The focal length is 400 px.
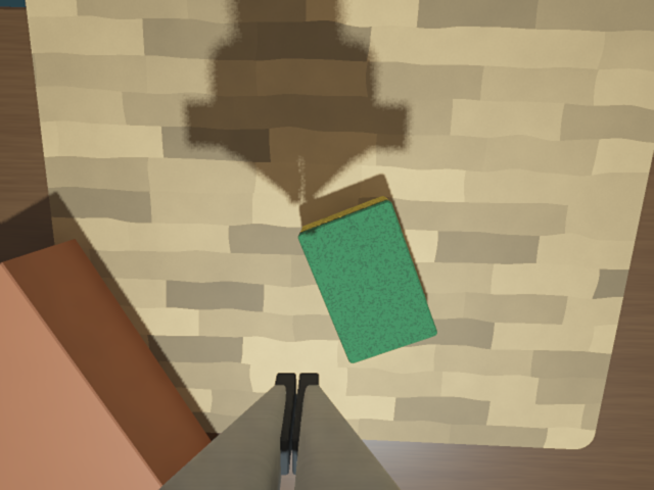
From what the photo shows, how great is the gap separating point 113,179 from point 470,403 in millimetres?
277

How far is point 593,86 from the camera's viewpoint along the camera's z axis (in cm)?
23.1

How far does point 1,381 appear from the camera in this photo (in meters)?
0.216

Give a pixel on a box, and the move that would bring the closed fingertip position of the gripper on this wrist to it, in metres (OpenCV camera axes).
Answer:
(82, 385), offset (-0.120, 0.022, 0.066)

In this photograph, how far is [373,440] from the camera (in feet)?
0.940

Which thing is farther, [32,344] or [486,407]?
[486,407]

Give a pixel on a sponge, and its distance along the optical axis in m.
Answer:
(367, 280), 0.232 m

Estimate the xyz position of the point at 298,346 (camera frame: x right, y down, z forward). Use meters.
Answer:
(-0.019, 0.068, 0.272)

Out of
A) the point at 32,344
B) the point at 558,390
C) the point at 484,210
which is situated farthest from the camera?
the point at 558,390

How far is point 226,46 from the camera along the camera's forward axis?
0.231 meters

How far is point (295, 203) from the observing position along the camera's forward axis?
0.821 feet

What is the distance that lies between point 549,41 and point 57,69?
0.283 meters

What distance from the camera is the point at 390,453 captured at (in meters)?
0.289

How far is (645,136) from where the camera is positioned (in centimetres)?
23.6

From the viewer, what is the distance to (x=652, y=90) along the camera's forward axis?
9.09 inches

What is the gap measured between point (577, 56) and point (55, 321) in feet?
1.056

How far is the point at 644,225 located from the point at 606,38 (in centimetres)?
11.3

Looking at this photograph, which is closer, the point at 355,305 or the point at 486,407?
the point at 355,305

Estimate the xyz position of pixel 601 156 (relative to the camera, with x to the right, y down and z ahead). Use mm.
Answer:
(163, -52, 240)
